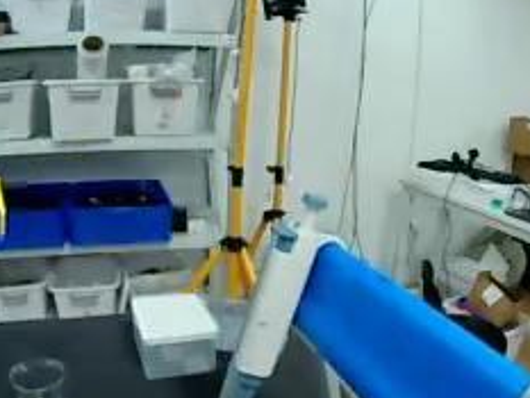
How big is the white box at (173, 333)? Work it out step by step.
Physical span ≈ 10.7 cm
Opposite edges: (137, 340), (216, 327)
Span in pixels = √((216 - 137)² + (340 - 327)²) = 80 px
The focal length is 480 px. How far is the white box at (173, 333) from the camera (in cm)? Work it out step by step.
Distance from the camera = focal length · physical span / span in pixels = 480 · 10.7 / 80 = 64.2 cm
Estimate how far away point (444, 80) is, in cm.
271.3
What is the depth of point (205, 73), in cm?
222.1
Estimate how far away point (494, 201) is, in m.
1.958
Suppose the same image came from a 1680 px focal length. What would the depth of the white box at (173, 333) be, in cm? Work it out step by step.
Distance from the camera = focal length · physical span / span in pixels = 1680 · 10.7 / 80 = 224.7 cm
